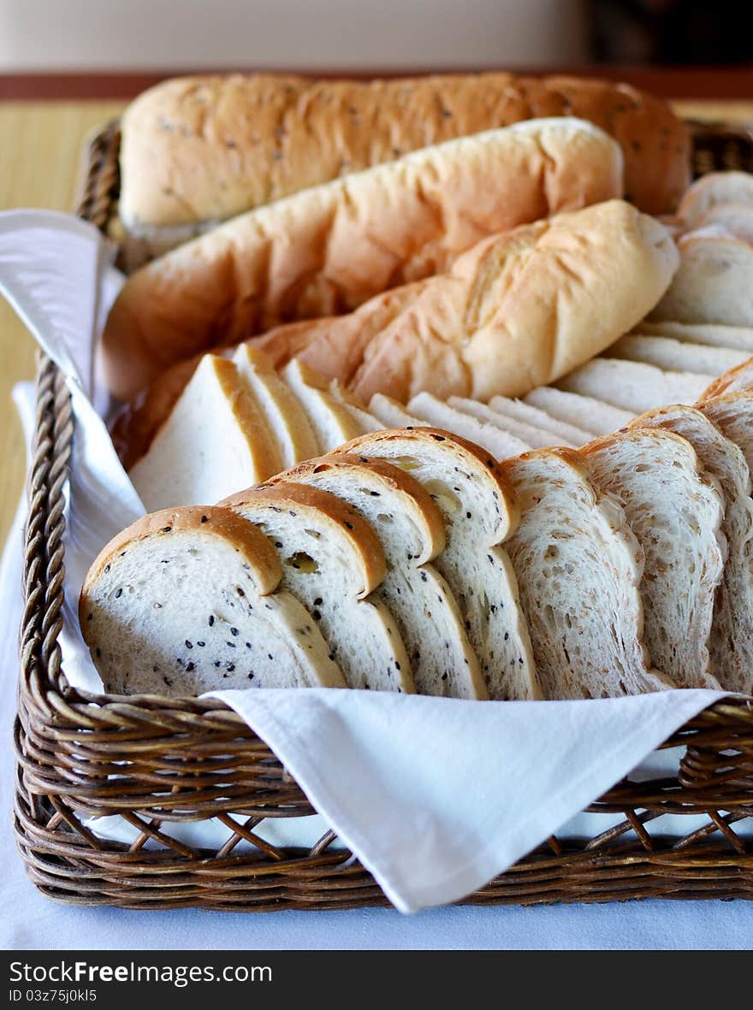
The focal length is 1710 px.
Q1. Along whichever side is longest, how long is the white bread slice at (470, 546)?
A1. About 120 mm

